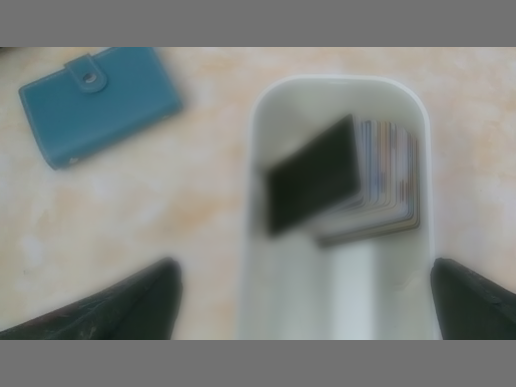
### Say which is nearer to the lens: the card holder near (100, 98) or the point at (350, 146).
the point at (350, 146)

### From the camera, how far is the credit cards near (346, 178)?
248 mm

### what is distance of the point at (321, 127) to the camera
292 mm

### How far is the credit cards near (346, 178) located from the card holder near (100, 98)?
201 mm

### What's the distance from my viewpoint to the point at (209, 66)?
367 mm

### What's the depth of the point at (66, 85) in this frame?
351 mm

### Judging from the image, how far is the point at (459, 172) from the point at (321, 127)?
111 mm

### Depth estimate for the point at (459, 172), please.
306 mm

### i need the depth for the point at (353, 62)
351 mm

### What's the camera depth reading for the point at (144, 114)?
337 mm

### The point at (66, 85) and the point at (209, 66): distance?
108 mm

